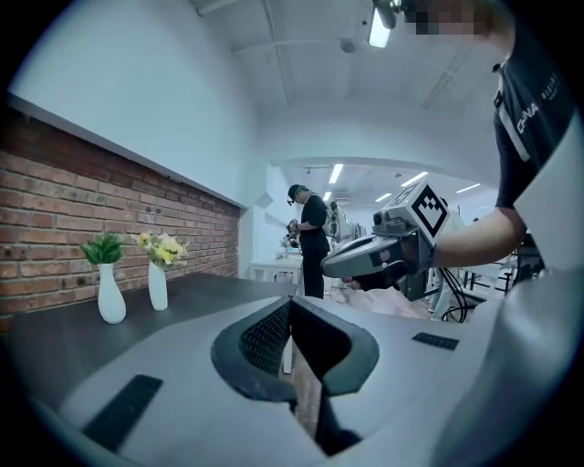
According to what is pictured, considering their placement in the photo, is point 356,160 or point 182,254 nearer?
point 182,254

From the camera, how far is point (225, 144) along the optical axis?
1103 mm

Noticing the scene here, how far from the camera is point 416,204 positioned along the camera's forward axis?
133 mm

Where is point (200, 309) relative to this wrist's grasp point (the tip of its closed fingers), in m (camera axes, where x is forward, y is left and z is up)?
(0.364, 0.390, -0.278)

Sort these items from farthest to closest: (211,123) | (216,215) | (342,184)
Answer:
(342,184)
(216,215)
(211,123)

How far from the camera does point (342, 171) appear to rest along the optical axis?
147.61 inches

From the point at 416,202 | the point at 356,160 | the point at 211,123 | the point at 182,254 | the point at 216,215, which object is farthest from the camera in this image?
the point at 356,160

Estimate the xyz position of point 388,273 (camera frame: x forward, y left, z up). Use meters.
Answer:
(0.166, -0.137, -0.059)

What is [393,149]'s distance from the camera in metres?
1.498

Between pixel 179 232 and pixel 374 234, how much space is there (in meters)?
1.112

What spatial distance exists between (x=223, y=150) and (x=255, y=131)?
38.71 inches

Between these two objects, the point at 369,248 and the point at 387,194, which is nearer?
the point at 369,248

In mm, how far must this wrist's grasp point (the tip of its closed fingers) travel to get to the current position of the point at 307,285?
1562

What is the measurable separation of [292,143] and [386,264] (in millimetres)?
2023

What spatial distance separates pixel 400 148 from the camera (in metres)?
1.481

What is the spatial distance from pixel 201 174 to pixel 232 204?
26.57 inches

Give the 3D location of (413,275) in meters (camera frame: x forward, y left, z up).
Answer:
(0.144, -0.166, -0.059)

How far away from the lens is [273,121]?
1.794m

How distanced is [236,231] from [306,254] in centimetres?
88.9

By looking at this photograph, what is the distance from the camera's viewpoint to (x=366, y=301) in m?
2.067

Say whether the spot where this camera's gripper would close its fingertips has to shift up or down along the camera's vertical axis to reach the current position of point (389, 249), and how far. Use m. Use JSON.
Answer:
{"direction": "up", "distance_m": 0.031}

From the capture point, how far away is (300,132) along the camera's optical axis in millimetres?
1716

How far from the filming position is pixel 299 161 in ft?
5.959

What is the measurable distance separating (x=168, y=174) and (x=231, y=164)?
693mm

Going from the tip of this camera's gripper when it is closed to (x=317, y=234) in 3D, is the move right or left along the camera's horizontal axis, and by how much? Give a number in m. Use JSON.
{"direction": "right", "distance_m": 0.288}

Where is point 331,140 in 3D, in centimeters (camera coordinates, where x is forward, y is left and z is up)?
(164.5, -56.1, 125.6)
